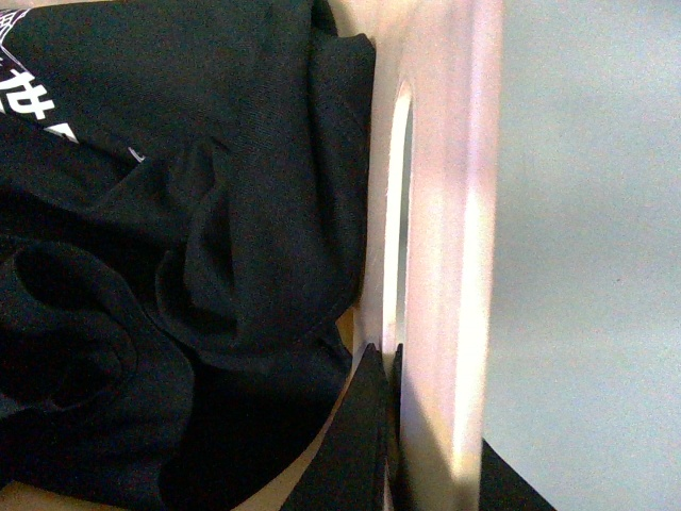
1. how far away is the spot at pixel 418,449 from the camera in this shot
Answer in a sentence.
From the lens, the spot at pixel 418,449 is about 7.0 centimetres away.
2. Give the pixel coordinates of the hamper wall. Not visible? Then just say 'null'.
446,213
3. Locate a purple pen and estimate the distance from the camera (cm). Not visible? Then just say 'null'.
null
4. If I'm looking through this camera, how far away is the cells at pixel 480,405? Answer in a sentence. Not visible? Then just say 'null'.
null
